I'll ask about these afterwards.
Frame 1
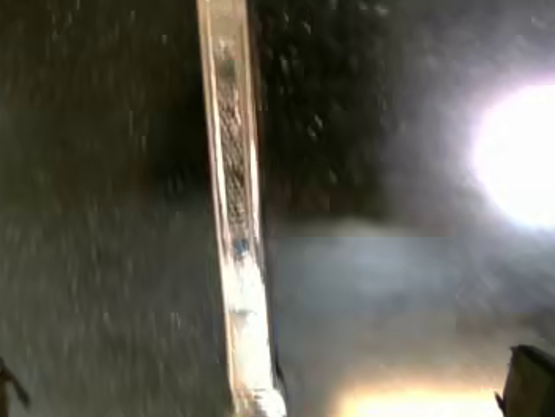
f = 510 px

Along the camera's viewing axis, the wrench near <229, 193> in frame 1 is fourteen centimetres out.
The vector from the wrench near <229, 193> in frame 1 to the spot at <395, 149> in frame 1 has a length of five centimetres.
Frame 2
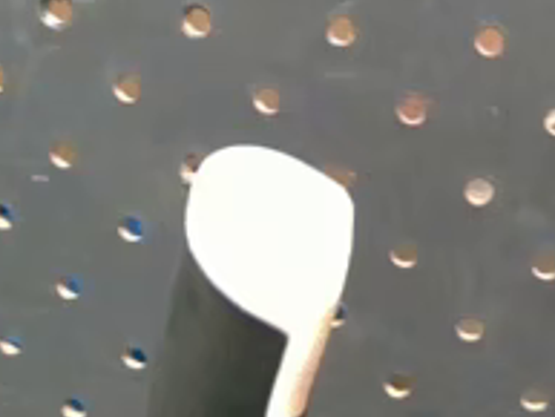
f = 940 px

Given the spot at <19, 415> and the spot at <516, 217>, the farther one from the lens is the spot at <19, 415>.
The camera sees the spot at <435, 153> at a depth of seventeen centimetres.
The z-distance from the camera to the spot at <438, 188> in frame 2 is seventeen centimetres.
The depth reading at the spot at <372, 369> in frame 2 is eighteen centimetres.
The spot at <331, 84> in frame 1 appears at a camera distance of thirteen centimetres.
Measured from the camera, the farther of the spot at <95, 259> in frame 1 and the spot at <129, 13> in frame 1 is the spot at <95, 259> in frame 1.
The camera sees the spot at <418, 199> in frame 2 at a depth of seventeen centimetres.
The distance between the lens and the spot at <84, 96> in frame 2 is eighteen centimetres.
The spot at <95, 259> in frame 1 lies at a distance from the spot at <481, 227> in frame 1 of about eleven centimetres.
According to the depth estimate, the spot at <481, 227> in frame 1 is fourteen centimetres from the camera.
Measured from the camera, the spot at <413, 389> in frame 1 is sixteen centimetres away.
